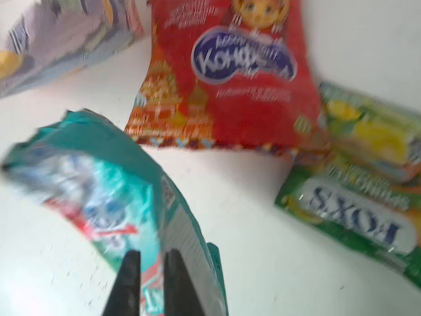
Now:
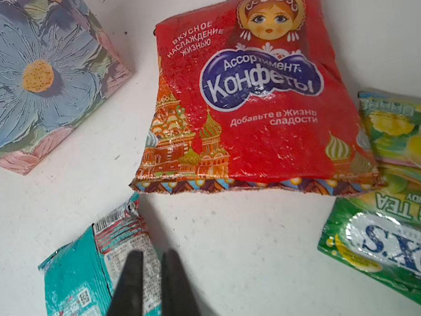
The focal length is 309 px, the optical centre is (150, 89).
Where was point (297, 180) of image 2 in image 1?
[268, 146]
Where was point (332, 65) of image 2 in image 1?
[304, 57]
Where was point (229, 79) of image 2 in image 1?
[218, 56]
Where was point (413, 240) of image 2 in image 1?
[349, 200]
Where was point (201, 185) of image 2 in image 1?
[186, 143]
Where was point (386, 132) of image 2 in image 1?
[339, 117]
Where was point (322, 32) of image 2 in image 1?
[300, 28]
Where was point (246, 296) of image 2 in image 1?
[211, 240]
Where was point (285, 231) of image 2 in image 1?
[248, 190]
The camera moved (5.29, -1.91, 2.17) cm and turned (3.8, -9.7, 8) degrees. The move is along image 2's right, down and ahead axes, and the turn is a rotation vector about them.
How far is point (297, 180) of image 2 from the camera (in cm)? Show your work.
Same point in image 1: (268, 146)
Lens distortion: small, but non-square pixels can throw off triangulation
Estimated depth ≈ 26.0 cm
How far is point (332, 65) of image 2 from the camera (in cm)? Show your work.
Same point in image 1: (304, 57)
Lens distortion: small
Corrected for the turn = (304, 57) rotated by (-3.8, 9.7, -8) degrees = (369, 48)
Disparity in x = 369 - 332 = 37 px
Pixels from centre = 369 - 150 = 219 px
Depth = (focal length × move right - pixels from centre × move ahead) / disparity = (309 × 5.29 - 219 × 2.17) / 37 = (1634.61 - 475.23) / 37 = 1159.38 / 37 = 31.3 cm
